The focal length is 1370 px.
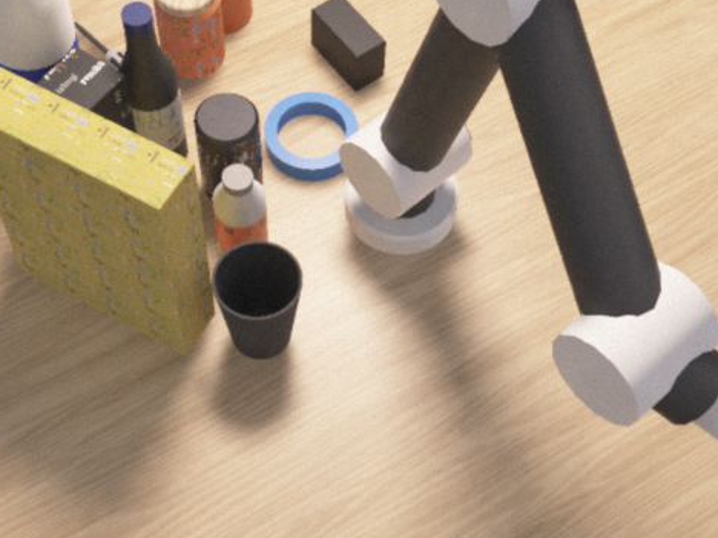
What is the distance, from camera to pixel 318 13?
1531mm

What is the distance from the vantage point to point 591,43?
5.261 feet

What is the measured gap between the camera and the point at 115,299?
4.464ft

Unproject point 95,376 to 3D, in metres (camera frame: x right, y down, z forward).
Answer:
(-0.262, 0.107, 1.374)

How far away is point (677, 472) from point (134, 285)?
0.560 m

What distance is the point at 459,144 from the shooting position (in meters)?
1.369

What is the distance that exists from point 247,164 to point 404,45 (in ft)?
0.949

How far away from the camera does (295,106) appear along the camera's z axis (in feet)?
4.984

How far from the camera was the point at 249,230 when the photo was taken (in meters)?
1.384

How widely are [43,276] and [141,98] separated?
210 millimetres

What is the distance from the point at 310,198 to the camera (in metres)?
1.485

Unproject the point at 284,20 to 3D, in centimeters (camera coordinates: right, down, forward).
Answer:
(-8.7, -29.1, 160.6)

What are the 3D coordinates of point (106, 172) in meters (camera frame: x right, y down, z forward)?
(-0.212, -0.081, 1.163)

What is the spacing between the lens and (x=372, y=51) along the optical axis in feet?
4.960

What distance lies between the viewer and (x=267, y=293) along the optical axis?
4.565 ft

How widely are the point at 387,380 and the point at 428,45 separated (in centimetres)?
37.5
